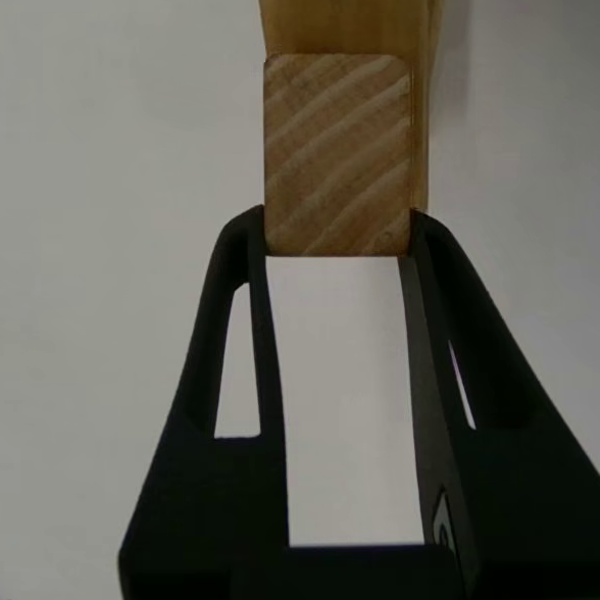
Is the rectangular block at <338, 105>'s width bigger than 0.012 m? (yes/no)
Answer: yes
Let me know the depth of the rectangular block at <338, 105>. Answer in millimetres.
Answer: ~103 mm
